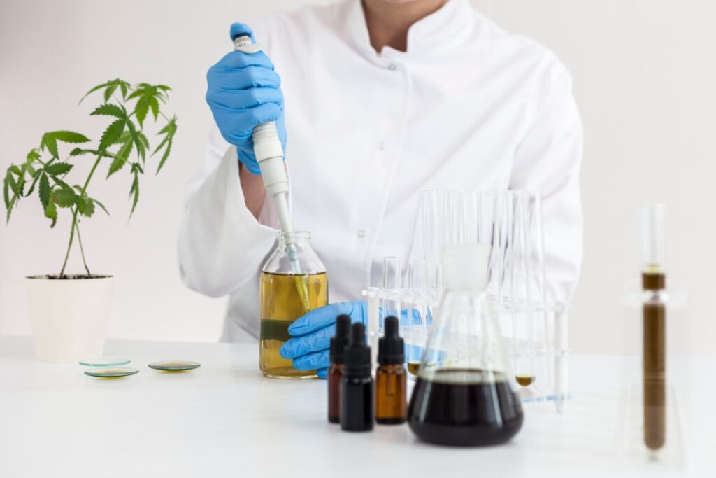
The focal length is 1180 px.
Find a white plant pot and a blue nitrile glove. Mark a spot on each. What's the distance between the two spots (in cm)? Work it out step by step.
White plant pot: at (68, 317), depth ≈ 113.8 cm
Blue nitrile glove: at (245, 97), depth ≈ 116.3 cm
Gap across the image ≈ 27.2 cm
Depth gap = 116.3 - 113.8 = 2.5 cm
Straight-line distance = √(gap across the image² + depth gap²) = √(27.2² + 2.5²) = 27.3 cm
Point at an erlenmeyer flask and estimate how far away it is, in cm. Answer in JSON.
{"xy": [466, 362], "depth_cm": 85.4}
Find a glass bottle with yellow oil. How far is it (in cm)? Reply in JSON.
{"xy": [288, 300], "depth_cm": 106.9}
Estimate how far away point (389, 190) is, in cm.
140.0
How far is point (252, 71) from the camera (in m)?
1.165
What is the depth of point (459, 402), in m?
0.823
